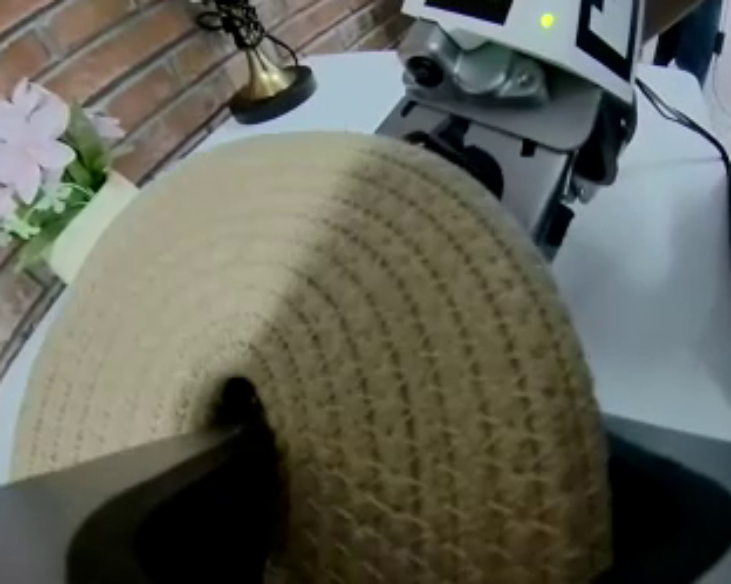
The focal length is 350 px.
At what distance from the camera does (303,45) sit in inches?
22.64

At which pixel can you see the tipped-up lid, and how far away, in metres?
(354, 423), 0.079 metres

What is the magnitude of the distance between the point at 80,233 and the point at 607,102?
404mm

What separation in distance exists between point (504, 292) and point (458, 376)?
0.81 inches

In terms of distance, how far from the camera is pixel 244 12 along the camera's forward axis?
1.196 ft

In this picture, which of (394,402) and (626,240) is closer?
(394,402)

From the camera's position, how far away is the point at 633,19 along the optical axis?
0.292 ft

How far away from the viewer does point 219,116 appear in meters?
0.485

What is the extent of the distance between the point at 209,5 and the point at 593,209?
1.622 ft

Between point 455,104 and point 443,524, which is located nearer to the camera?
point 443,524

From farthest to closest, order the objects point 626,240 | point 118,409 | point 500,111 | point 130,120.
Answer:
point 130,120 → point 626,240 → point 500,111 → point 118,409

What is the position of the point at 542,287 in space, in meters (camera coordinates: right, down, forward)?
(0.038, 0.000, 0.071)

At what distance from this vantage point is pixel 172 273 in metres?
0.096

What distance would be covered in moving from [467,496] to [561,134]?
0.387ft

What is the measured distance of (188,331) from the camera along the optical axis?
9.3 centimetres

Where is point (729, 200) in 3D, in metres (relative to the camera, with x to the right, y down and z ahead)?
(0.279, -0.062, 0.184)

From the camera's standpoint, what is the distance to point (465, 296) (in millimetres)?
75

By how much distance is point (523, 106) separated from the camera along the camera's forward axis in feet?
0.383
